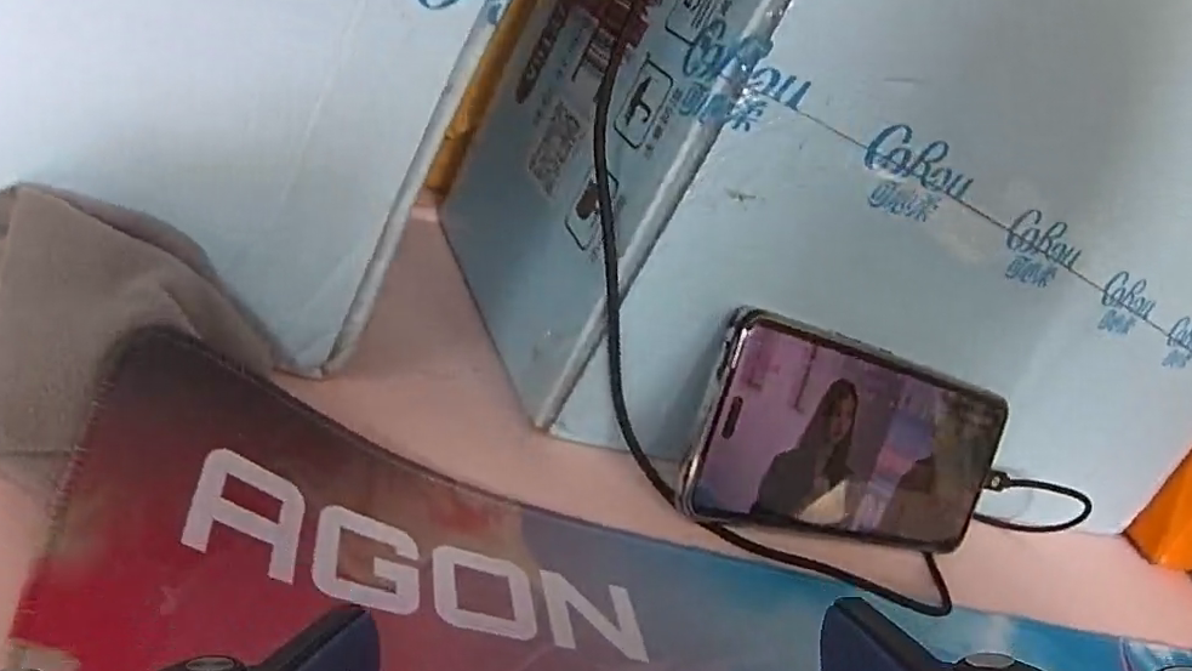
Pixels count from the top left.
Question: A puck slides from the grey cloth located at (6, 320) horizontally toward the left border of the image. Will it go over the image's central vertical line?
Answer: no

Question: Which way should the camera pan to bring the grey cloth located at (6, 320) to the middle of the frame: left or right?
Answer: left

